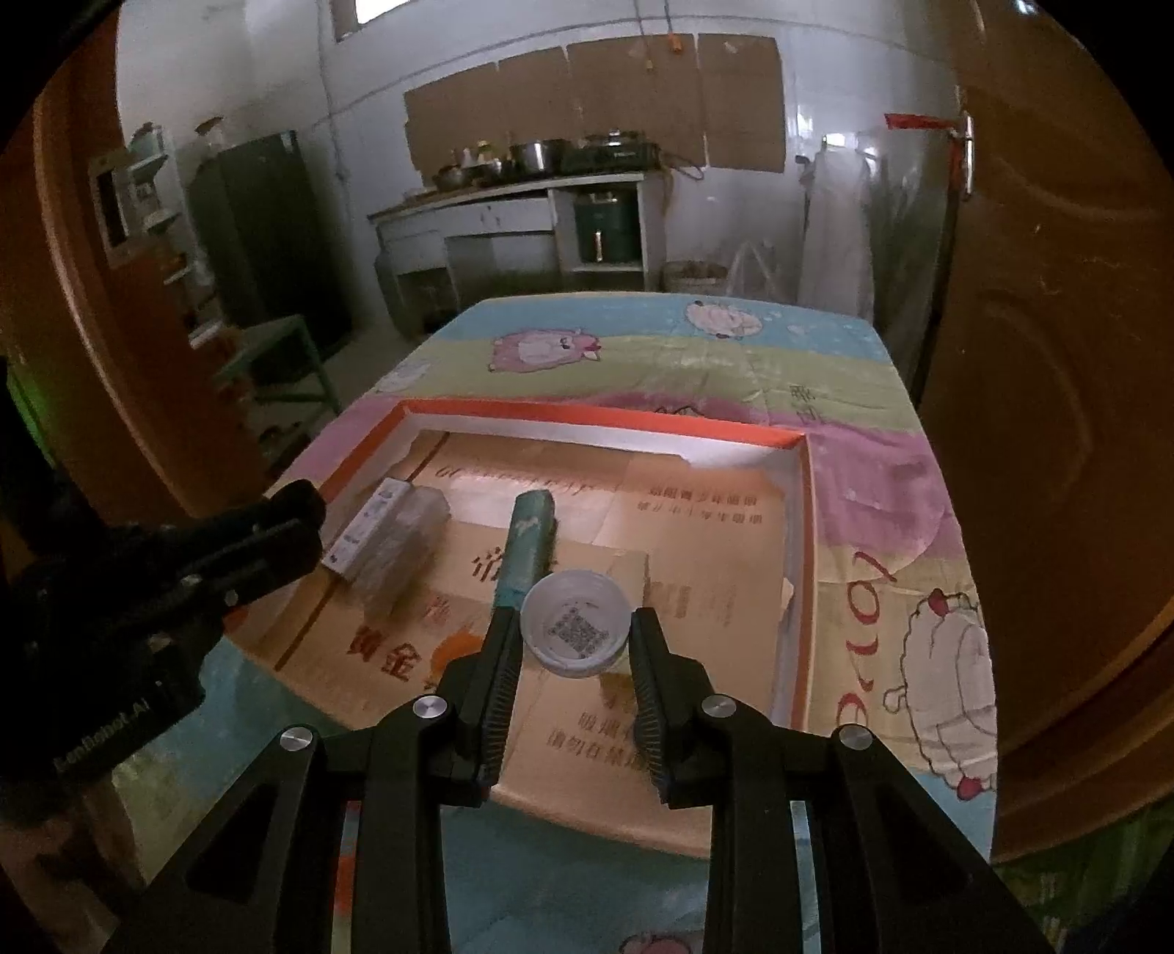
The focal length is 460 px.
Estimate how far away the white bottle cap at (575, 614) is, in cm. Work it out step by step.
Actual size ≈ 3.0 cm
Edge pixels: (563, 676), (584, 570)
Apparent size = √((584 − 563)² + (676 − 570)²) = 108 px
Depth = focal length × actual size / apparent size = 460 × 3.0 / 108 = 12.8 cm
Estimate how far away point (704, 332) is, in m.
0.432
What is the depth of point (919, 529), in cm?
22.4
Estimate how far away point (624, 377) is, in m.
0.378
